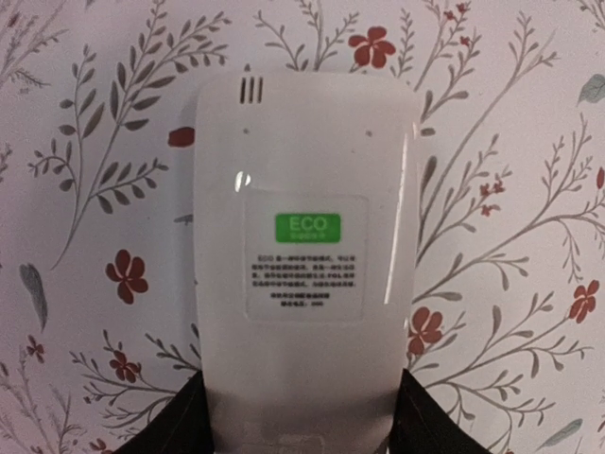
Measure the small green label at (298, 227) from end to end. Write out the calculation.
Real size ~ 1.5 cm
Edges: (276, 227), (340, 227)
Size in the image = 340 - 276 = 64 px
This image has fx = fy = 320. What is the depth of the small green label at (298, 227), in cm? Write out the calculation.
Distance = focal length * real size / size in the image = 320 * 1.5 / 64 = 7.5 cm
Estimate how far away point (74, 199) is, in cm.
9.2
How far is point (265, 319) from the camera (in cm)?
7.5
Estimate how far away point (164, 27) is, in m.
0.086
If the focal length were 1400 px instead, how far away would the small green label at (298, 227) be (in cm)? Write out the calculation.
Distance = focal length * real size / size in the image = 1400 * 1.5 / 64 = 32.8 cm
